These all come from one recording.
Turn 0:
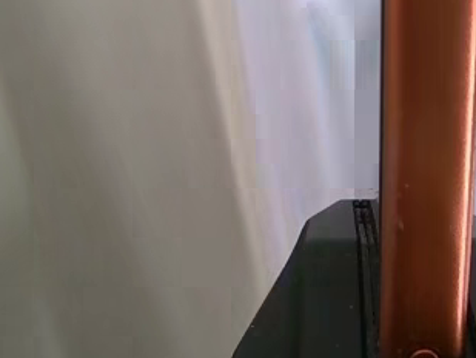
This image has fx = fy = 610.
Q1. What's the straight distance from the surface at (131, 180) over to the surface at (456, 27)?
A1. That's roughly 3.8 inches.

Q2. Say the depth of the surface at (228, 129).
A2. Roughly 7.3 inches from the viewpoint.

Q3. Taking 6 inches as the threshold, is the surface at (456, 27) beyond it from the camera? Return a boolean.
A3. False

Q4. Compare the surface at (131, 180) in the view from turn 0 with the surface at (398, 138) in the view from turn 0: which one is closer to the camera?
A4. Going with the surface at (398, 138) in the view from turn 0.

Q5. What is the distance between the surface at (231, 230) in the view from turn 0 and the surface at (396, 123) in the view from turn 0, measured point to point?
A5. Approximately 4.8 inches.

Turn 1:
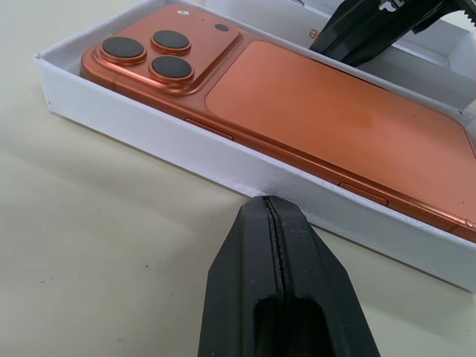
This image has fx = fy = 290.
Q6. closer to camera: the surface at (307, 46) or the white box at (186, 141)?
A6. The white box at (186, 141).

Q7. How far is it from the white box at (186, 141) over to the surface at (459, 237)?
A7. Roughly 3.6 inches.

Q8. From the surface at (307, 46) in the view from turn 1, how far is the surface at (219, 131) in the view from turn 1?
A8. Close to 5.2 inches.

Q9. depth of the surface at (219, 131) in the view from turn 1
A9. 3.7 inches, roughly.

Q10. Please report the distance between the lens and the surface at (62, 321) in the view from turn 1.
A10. I'd say 2.9 inches.

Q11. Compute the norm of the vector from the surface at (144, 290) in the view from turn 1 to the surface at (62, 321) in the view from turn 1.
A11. It comes to 0.8 inches.

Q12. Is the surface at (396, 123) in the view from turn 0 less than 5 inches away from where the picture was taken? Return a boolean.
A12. True

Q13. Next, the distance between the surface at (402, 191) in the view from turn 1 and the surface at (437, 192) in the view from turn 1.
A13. I get 0.6 inches.

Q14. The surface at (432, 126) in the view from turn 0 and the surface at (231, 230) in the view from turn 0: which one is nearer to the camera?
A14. That's the surface at (432, 126) in the view from turn 0.

